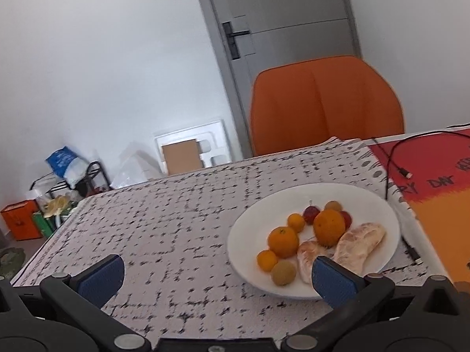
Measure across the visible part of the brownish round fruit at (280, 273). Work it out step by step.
Physical span: about 2.8 cm
Edge pixels: (270, 273), (297, 273)
Span in pixels = 297 - 270 = 27 px
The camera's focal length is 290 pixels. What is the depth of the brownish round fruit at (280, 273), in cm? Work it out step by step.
Depth = focal length * physical span / span in pixels = 290 * 2.8 / 27 = 30.1 cm
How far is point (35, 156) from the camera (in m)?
2.062
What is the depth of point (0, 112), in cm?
189.9
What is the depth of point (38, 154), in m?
2.055
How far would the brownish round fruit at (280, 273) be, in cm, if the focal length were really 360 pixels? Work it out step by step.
Depth = focal length * physical span / span in pixels = 360 * 2.8 / 27 = 37.3 cm
